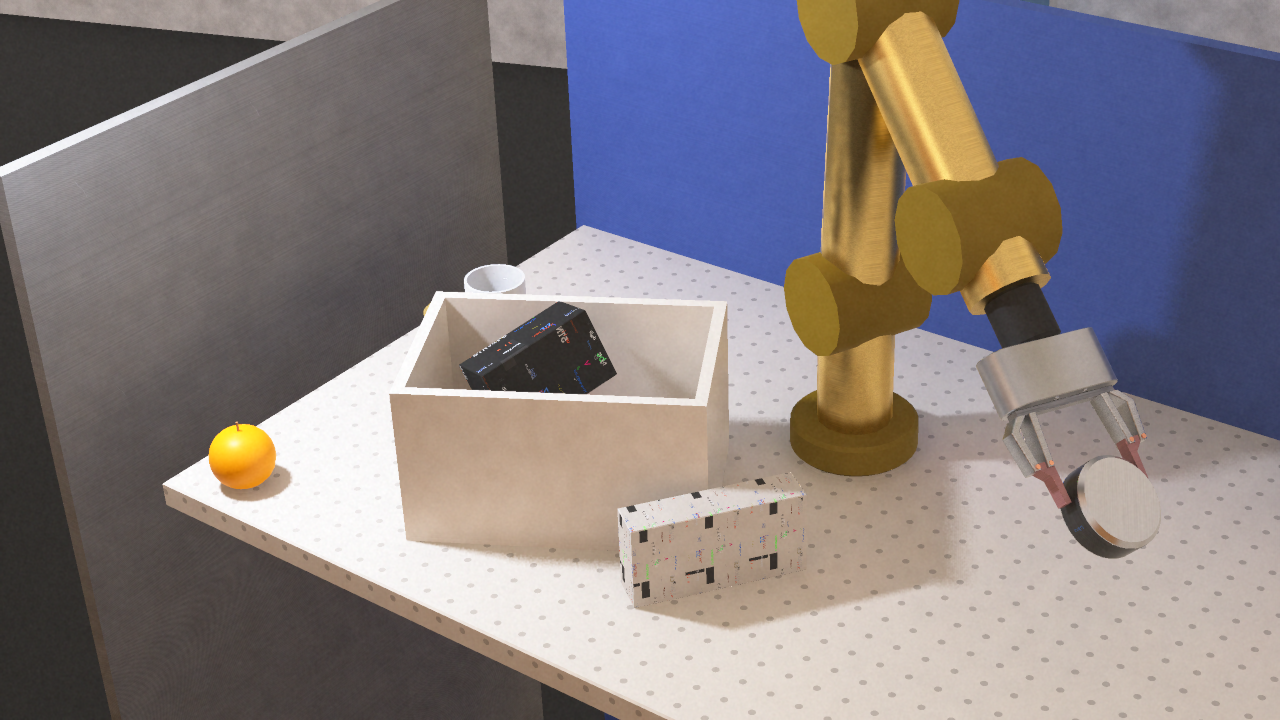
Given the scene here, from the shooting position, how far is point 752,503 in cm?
180.9

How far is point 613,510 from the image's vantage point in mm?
1875

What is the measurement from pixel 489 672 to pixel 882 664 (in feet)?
4.145

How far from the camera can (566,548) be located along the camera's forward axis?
6.253ft

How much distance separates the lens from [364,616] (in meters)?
2.624

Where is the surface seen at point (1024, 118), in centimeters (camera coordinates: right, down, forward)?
(40.1, -25.2, 204.4)

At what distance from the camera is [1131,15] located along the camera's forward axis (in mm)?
4831

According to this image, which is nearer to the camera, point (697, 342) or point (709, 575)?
point (709, 575)

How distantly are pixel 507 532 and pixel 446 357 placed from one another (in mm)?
215

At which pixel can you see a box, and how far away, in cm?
[543,356], 190.1 cm

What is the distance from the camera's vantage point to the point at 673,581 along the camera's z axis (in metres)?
1.819

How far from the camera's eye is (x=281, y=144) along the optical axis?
7.372ft

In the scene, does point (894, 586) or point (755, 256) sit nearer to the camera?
point (894, 586)

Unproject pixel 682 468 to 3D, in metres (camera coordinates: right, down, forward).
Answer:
(0.040, 0.102, 1.840)

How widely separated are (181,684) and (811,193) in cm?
95.9

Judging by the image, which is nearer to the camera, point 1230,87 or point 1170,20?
point 1230,87

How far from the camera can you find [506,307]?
1996 mm

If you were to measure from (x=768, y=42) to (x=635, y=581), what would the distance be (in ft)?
2.310
